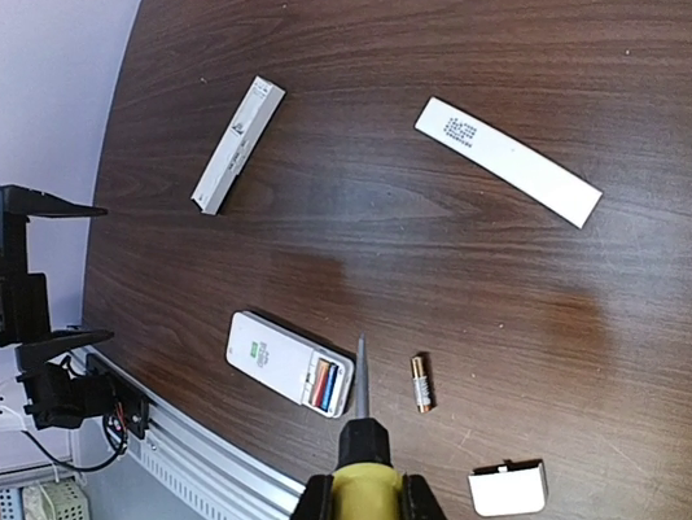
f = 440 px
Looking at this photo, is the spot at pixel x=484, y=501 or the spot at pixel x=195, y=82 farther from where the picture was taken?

spot at pixel x=195, y=82

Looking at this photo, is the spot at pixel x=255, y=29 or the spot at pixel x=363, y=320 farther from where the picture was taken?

spot at pixel x=255, y=29

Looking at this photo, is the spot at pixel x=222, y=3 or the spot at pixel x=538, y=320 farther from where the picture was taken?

spot at pixel x=222, y=3

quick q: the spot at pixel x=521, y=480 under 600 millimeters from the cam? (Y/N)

Y

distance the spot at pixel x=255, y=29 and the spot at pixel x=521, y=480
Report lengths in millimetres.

518

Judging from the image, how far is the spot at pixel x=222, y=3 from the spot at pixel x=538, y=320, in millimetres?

532

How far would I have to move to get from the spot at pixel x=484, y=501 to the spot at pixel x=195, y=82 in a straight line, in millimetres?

556

